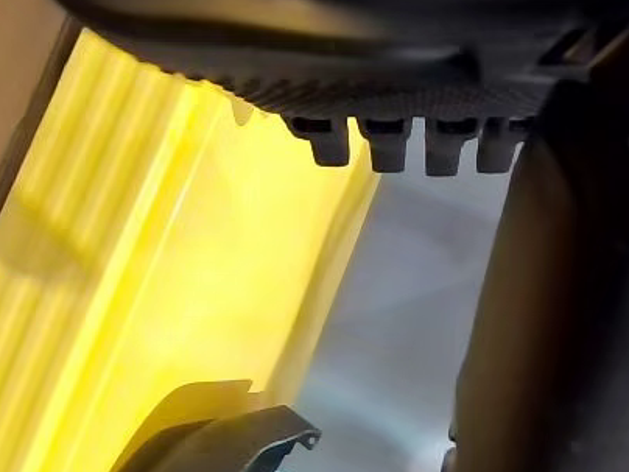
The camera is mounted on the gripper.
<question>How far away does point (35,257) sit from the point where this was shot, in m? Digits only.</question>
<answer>0.179</answer>
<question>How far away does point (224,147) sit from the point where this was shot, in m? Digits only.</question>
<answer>0.212</answer>
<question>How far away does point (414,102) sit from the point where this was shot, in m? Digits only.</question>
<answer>0.071</answer>
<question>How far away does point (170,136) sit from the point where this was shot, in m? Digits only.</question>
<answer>0.176</answer>
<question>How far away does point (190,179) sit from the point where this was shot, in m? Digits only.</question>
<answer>0.194</answer>
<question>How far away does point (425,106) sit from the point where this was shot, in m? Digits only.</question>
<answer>0.075</answer>
